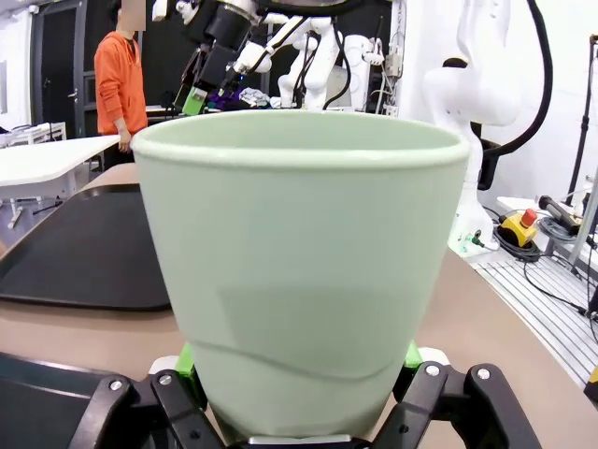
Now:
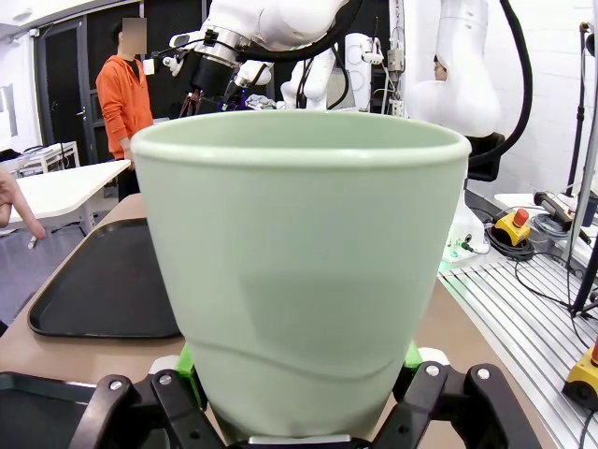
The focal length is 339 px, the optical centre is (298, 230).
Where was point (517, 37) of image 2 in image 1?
[539, 30]
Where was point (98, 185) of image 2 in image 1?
[84, 156]
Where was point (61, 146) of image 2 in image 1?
[49, 126]
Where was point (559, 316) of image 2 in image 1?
[570, 317]
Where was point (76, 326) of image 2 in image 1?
[45, 293]
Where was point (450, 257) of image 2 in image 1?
[460, 252]
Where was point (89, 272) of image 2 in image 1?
[67, 235]
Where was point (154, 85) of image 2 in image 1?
[149, 71]
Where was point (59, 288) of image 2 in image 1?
[31, 250]
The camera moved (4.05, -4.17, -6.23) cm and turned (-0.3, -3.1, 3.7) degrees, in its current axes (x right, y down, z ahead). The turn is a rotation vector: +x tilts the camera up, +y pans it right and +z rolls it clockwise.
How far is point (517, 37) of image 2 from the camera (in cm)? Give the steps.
In image 1: (539, 30)
Lens distortion: too large to triangulate
Depth by eye: about 50.7 cm
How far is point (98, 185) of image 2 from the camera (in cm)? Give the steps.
In image 1: (84, 156)
Lens distortion: too large to triangulate
Depth by eye: about 97.1 cm
